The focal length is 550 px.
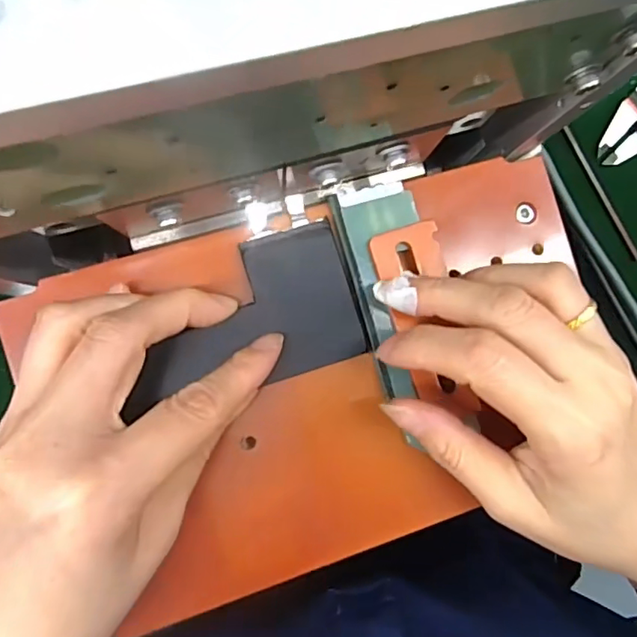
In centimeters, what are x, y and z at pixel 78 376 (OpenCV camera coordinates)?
(-7.1, 1.7, 17.5)

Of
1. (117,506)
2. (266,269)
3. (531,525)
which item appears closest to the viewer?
(117,506)

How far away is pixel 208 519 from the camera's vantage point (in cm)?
22.1

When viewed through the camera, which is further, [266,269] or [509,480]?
[266,269]

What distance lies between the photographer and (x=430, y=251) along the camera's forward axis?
0.217 m

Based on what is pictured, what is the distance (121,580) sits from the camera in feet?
0.583

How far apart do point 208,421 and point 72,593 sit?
0.193 feet

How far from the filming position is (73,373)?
176mm

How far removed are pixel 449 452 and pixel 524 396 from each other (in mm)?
41

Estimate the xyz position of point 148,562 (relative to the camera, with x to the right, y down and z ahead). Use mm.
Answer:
(-54, 79, 191)

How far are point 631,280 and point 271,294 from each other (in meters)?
0.261

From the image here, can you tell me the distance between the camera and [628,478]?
177 mm

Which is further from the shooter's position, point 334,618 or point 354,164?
point 334,618

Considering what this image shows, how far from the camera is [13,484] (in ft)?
0.541

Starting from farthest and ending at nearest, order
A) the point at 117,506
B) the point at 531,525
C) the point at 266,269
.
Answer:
the point at 266,269 → the point at 531,525 → the point at 117,506

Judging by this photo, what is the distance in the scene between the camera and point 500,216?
23.2 cm

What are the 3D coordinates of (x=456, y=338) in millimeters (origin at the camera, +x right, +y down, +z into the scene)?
(46, 6, 175)

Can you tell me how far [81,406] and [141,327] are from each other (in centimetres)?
2.9

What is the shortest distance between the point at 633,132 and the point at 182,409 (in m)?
0.339

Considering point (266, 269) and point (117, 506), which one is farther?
point (266, 269)

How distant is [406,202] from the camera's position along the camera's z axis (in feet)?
0.719

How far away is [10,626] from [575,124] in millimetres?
379

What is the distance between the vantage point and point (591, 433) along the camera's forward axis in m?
0.166
